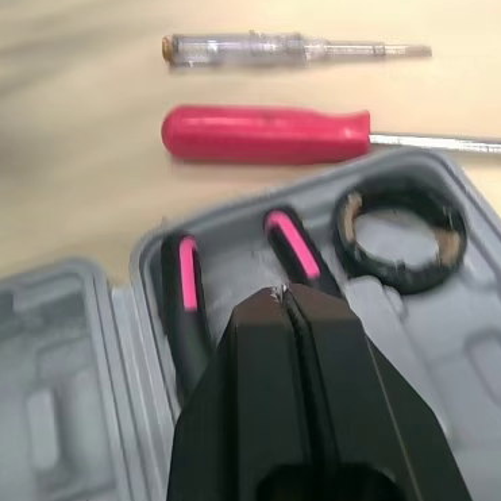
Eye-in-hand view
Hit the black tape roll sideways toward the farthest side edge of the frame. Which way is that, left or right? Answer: Left.
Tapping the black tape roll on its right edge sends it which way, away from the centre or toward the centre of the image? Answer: Toward the centre.
